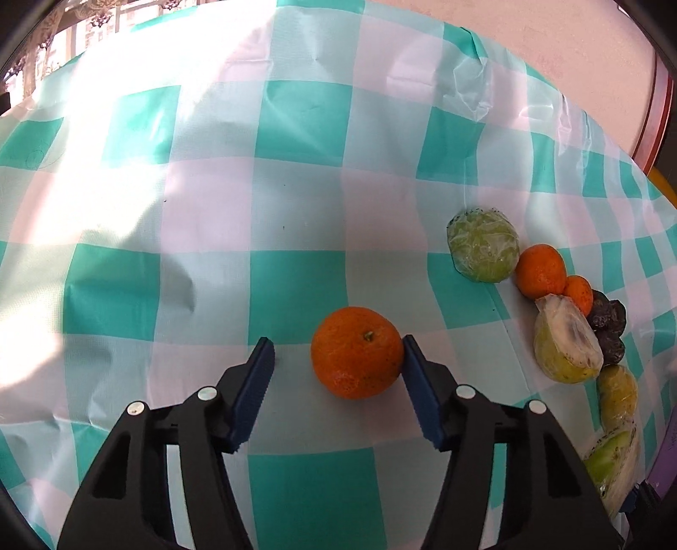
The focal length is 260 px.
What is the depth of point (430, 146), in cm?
16.0
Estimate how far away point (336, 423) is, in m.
0.107
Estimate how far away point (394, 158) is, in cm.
16.0
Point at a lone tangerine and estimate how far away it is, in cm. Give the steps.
Position in the image: (357, 352)
Endpoints: (324, 385), (389, 321)
Apparent size = √((389 − 324)² + (385 − 321)²) = 91 px
Real size ≈ 3.8 cm
Depth = focal length × real size / apparent size = 260 × 3.8 / 91 = 10.9 cm
